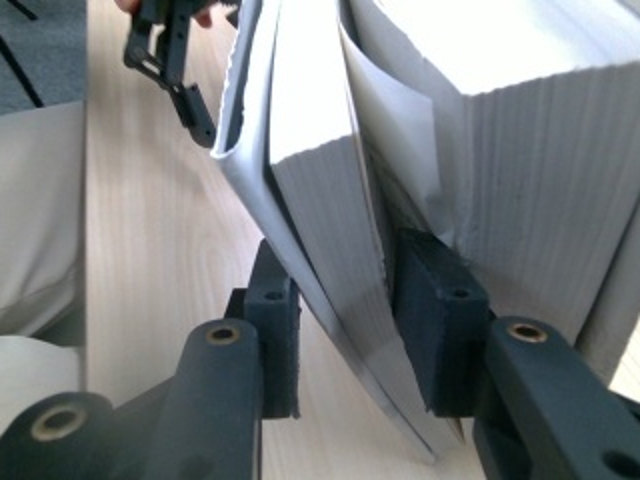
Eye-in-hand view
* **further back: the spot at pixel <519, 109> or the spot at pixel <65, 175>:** The spot at pixel <65, 175>
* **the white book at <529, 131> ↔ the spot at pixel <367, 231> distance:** 33 mm
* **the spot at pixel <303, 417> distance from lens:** 222 mm
